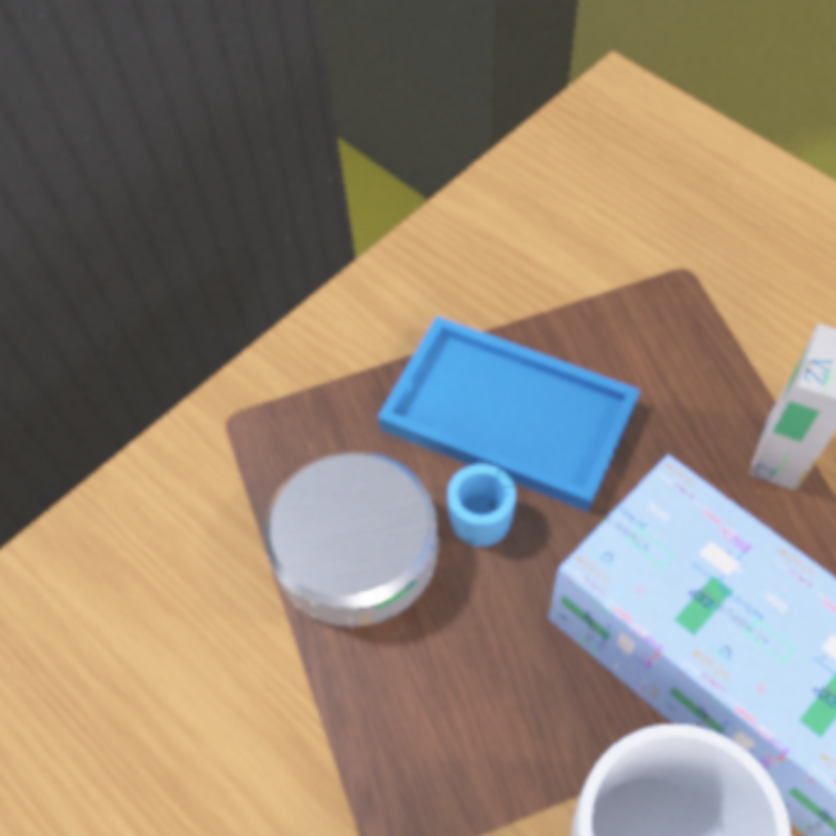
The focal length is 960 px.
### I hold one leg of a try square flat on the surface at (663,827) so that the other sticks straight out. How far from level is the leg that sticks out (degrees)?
90

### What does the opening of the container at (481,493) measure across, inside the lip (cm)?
2.4

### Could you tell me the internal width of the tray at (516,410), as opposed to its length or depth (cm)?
6.4

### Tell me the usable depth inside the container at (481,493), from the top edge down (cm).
2.4

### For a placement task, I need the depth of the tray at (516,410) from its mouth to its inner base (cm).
0.8

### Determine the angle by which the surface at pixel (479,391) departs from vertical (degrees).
90

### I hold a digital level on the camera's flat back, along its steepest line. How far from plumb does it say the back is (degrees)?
58

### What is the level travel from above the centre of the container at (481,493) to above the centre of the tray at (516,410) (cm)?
6.5

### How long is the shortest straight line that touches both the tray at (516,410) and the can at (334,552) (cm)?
2.9

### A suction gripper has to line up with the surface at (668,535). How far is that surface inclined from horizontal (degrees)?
0

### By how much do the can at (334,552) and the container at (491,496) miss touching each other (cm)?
0.9

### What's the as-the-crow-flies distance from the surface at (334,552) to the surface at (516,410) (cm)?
13.8

